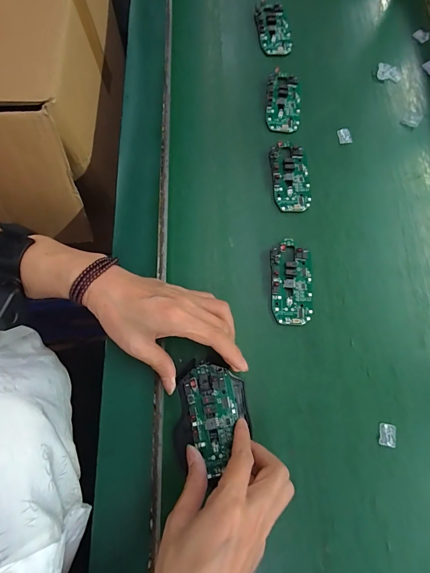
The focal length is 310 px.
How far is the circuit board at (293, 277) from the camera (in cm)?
34.7
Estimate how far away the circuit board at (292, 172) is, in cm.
38.3
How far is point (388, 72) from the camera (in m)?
0.434
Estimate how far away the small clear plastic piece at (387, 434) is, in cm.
31.1
